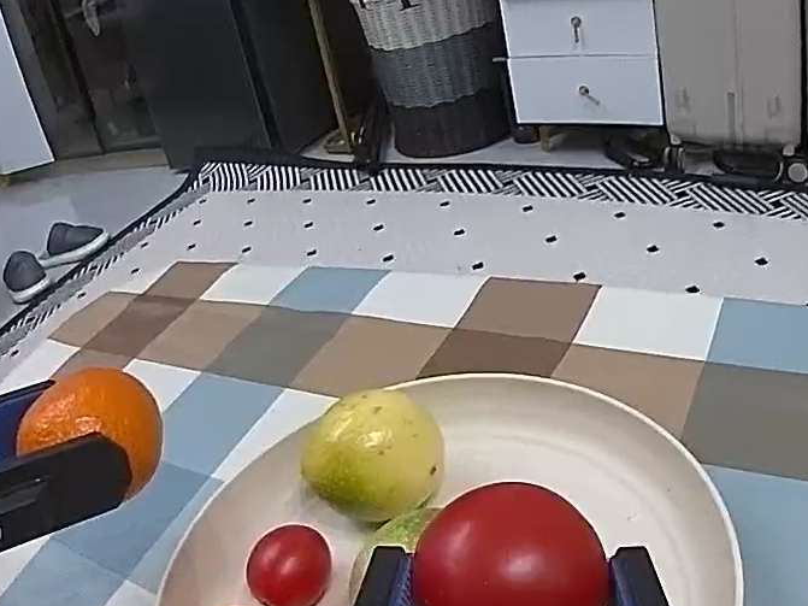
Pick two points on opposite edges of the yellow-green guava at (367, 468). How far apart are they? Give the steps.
Real span ≈ 5.3 cm
Edges: (341, 512), (411, 399)
Span in the image = √((411 − 341)² + (512 − 399)²) = 133 px
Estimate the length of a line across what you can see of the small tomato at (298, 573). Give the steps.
Real span ≈ 3.3 cm
Edges: (255, 544), (326, 592)
Span in the image = √((326 − 255)² + (592 − 544)²) = 86 px
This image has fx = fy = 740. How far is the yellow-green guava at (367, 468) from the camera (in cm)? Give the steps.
Depth = focal length × real span / span in the image = 740 × 5.3 / 133 = 29.5 cm
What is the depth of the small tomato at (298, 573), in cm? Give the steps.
Depth = focal length × real span / span in the image = 740 × 3.3 / 86 = 28.4 cm
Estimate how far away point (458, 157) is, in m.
1.96
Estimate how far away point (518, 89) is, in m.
1.77
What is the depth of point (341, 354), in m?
0.41
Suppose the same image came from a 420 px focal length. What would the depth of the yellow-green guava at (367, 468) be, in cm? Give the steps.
Depth = focal length × real span / span in the image = 420 × 5.3 / 133 = 16.7 cm
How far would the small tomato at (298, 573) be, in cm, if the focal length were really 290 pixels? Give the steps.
Depth = focal length × real span / span in the image = 290 × 3.3 / 86 = 11.1 cm
